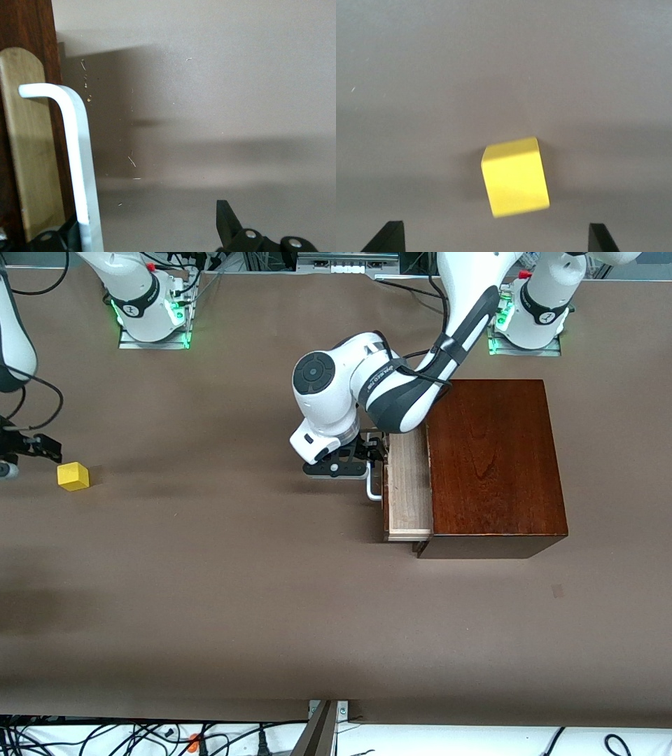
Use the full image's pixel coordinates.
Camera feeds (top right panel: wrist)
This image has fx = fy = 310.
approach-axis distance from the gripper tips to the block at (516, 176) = 9.7cm
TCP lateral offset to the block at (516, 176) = right by 0.8cm
